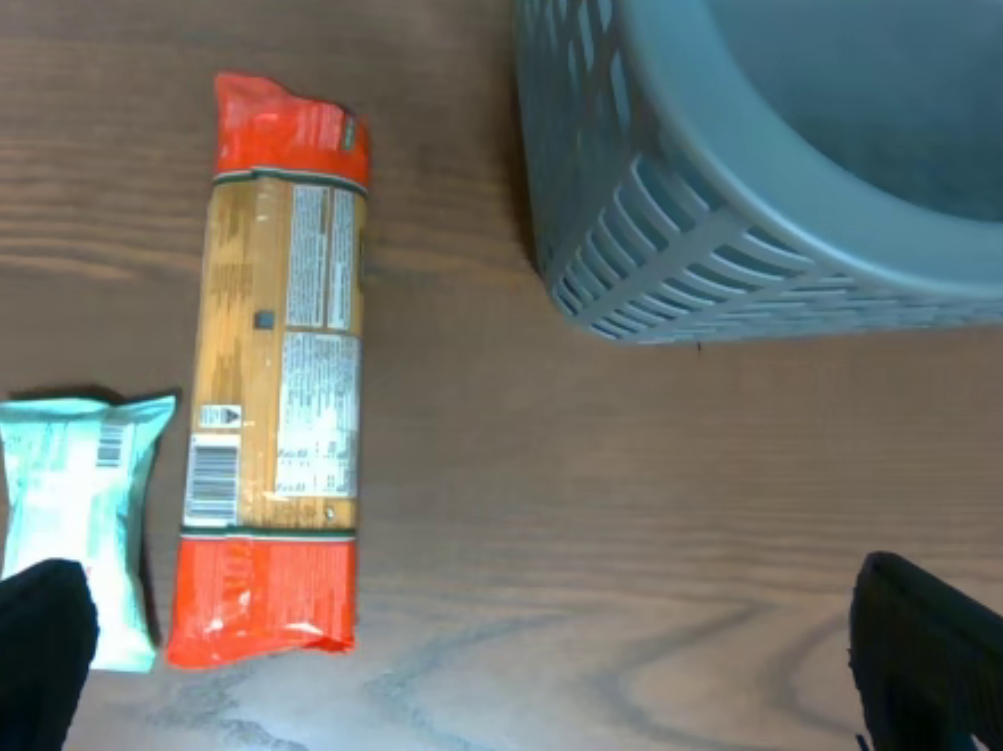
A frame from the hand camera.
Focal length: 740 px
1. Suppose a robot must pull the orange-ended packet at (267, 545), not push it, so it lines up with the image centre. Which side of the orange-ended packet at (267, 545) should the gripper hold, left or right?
Right.
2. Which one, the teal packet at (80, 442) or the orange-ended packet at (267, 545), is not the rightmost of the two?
The teal packet.
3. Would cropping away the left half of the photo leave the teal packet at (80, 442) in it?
No.
